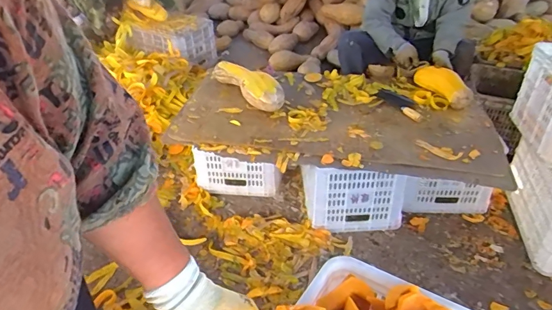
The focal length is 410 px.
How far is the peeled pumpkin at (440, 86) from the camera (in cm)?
168.1
